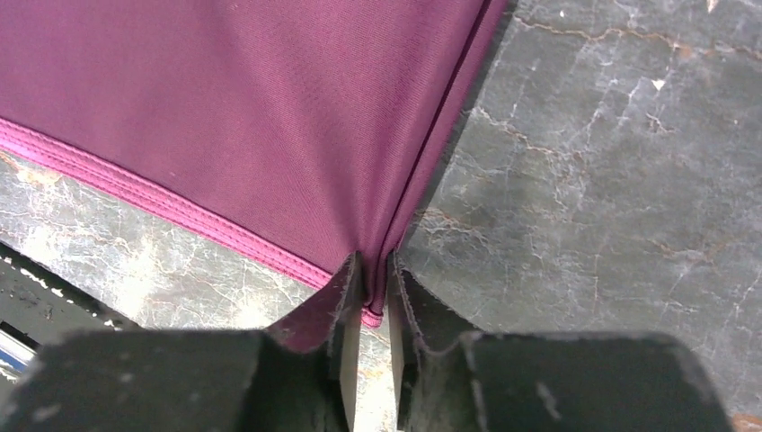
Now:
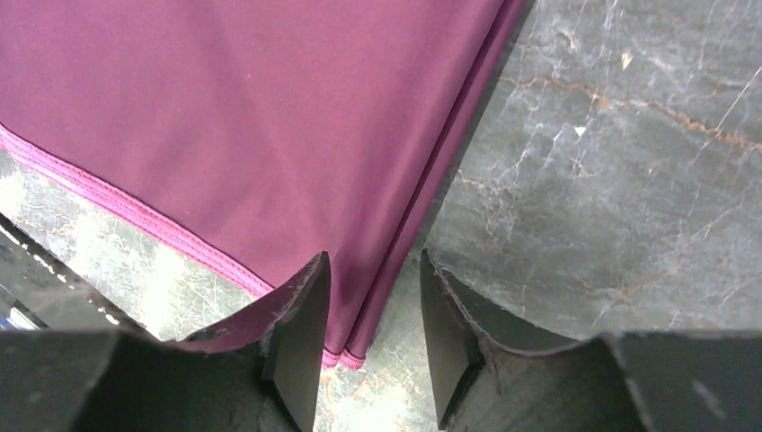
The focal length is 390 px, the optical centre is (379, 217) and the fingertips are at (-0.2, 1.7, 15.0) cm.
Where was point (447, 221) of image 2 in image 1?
[512, 193]
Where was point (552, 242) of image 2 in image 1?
[627, 206]
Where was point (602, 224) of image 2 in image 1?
[682, 183]
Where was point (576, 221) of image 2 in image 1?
[653, 182]
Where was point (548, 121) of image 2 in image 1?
[623, 77]
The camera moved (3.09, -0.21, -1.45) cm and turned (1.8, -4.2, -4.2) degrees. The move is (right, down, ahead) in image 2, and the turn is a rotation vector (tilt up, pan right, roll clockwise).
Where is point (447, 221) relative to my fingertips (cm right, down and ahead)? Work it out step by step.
In image 1: (512, 193)
Lens distortion: small
Corrected for the turn = (512, 193) rotated by (-1.8, 4.2, 4.2) degrees = (546, 216)
Disparity in x = 546 - 447 = 99 px
Pixels from centre = 546 - 379 = 167 px
Depth = (focal length · move right - pixels from centre · move ahead) / disparity = (390 · 3.09 - 167 · (-1.45)) / 99 = (1205.1 - (-242.15)) / 99 = 1447.25 / 99 = 14.6 cm
Right of the camera = (x - centre x) · depth / focal length = (447 - 379) · 14.6 / 390 = 2.5 cm
Down from the camera = (y - centre y) · depth / focal length = (221 - 217) · 14.6 / 390 = 0.1 cm
From the fingertips = (right, down, depth) - fingertips = (2.5, 0.1, 14.6) - (-0.2, 1.7, 15.0) = (2.7, -1.6, -0.4) cm
Would the fingertips close on that exact spot? maybe
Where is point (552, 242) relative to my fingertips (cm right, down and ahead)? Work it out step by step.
In image 1: (627, 206)
Lens distortion: small
Corrected for the turn = (627, 206) rotated by (-1.8, 4.2, 4.2) degrees = (669, 238)
Disparity in x = 669 - 552 = 117 px
Pixels from centre = 669 - 379 = 290 px
Depth = (focal length · move right - pixels from centre · move ahead) / disparity = (390 · 3.09 - 290 · (-1.45)) / 117 = (1205.1 - (-420.5)) / 117 = 1625.6 / 117 = 13.9 cm
Right of the camera = (x - centre x) · depth / focal length = (552 - 379) · 13.9 / 390 = 6.2 cm
Down from the camera = (y - centre y) · depth / focal length = (242 - 217) · 13.9 / 390 = 0.9 cm
From the fingertips = (right, down, depth) - fingertips = (6.2, 0.9, 13.9) - (-0.2, 1.7, 15.0) = (6.4, -0.8, -1.1) cm
Would the fingertips close on that exact spot? no
